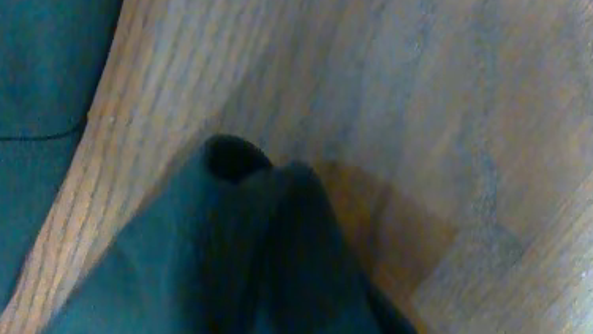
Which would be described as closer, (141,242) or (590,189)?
(590,189)

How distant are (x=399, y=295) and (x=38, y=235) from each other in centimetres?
11.3

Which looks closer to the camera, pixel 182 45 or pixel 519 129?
pixel 519 129

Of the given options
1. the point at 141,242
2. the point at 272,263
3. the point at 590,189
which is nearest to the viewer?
the point at 590,189

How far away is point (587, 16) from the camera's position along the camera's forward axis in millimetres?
90

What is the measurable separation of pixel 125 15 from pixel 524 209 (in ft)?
0.357

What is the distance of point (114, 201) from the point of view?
149 mm

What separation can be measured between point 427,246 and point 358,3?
0.054 meters

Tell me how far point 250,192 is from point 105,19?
0.207ft

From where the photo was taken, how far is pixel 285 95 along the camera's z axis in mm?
121

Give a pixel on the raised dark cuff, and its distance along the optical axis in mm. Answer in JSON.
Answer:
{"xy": [315, 309], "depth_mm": 112}

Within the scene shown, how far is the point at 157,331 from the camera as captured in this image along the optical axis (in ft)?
0.436

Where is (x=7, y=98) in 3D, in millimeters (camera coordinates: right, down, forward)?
(-76, -18, 148)

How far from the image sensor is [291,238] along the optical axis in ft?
0.373

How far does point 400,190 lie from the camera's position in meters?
0.110

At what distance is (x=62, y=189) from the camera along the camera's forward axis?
0.518 feet

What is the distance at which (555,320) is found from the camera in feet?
0.320

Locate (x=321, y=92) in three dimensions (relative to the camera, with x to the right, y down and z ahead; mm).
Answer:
(6, -17, 117)
